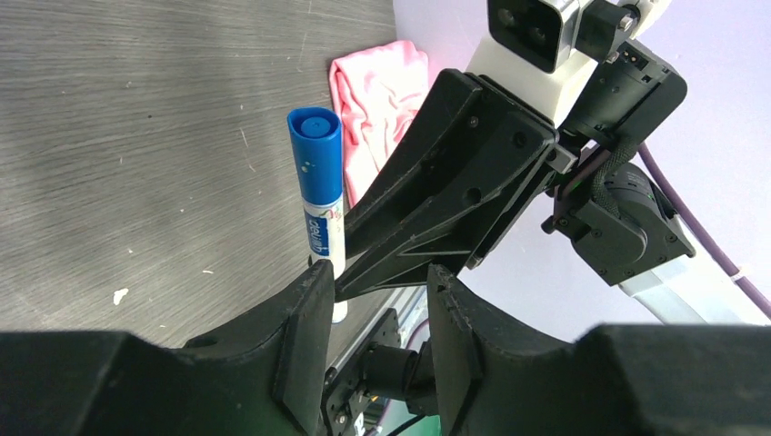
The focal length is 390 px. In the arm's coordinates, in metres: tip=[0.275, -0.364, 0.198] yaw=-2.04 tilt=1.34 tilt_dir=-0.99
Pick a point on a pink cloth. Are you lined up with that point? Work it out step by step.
Pink cloth: pixel (378, 77)
Going straight down, the gripper lands at: (96, 267)
Offset right in the picture ~ 0.289 m
Offset up in the picture ~ 0.244 m
Picture right, in the arm's axes = (cos(yaw), sin(yaw)) = (cos(-2.04), sin(-2.04)) = (-0.452, -0.892)
Picture up, in the arm's axes = (-sin(yaw), cos(yaw)) = (0.892, -0.452)
Move = offset right * picture right + offset up * picture up = 0.289 * (-0.452, -0.892) + 0.244 * (0.892, -0.452) = (0.087, -0.368) m
New position = tip + move = (0.275, -0.364) + (0.087, -0.368) = (0.362, -0.732) m
Distance to move = sqrt(0.087**2 + (-0.368)**2) = 0.378 m
Lined up (within 0.02 m)? 0.378 >= 0.02, so no
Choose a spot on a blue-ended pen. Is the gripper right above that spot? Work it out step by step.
Blue-ended pen: pixel (314, 123)
Going straight down, the gripper lands at: (96, 267)
Offset right in the picture ~ -0.042 m (measured in the arm's xy plane; from this camera angle, the point appears right of the landing spot)
Offset up in the picture ~ 0.043 m
Picture right, in the arm's axes = (cos(yaw), sin(yaw)) = (cos(-2.04), sin(-2.04)) = (-0.452, -0.892)
Picture up, in the arm's axes = (-sin(yaw), cos(yaw)) = (0.892, -0.452)
Move = offset right * picture right + offset up * picture up = -0.042 * (-0.452, -0.892) + 0.043 * (0.892, -0.452) = (0.057, 0.018) m
New position = tip + move = (0.275, -0.364) + (0.057, 0.018) = (0.332, -0.346) m
Distance to move = sqrt(0.057**2 + 0.018**2) = 0.060 m
Lined up (within 0.02 m)? 0.060 >= 0.02, so no
